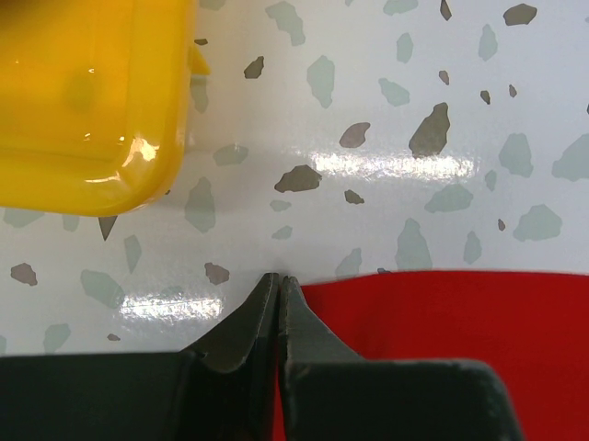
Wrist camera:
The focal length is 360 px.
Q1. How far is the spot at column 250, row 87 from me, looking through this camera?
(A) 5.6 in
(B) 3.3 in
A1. A

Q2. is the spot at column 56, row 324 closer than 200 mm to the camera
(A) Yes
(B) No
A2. A

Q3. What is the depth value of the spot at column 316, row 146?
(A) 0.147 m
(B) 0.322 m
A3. A

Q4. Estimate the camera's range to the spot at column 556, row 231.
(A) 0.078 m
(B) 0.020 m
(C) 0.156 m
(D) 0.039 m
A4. C

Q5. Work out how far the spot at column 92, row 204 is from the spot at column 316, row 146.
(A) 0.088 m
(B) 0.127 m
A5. A

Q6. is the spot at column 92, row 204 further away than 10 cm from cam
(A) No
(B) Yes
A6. A

